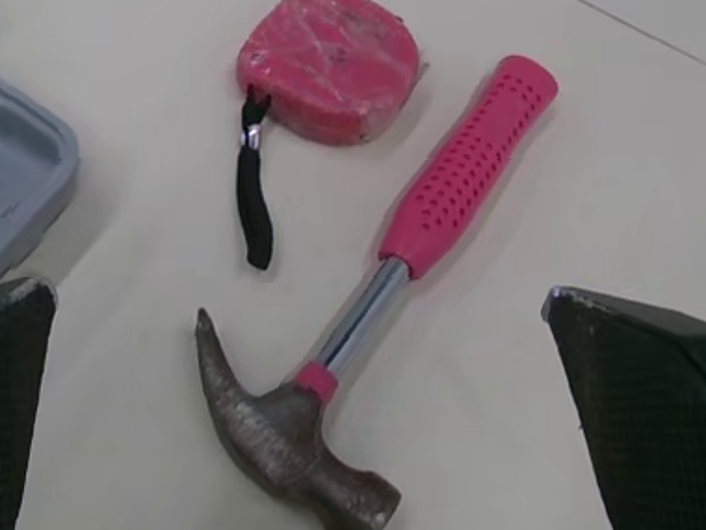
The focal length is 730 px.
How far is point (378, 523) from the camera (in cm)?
18.3
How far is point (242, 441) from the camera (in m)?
0.19
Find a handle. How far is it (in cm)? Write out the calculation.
Position in the image: (441, 201)
Edges: (441, 148), (493, 183)
Apparent size = sqrt((493 - 441)**2 + (183 - 148)**2) = 63 px
True size ~ 2.1 cm
Depth = focal length * true size / apparent size = 730 * 2.1 / 63 = 24.3 cm
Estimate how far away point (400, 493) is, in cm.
18.7
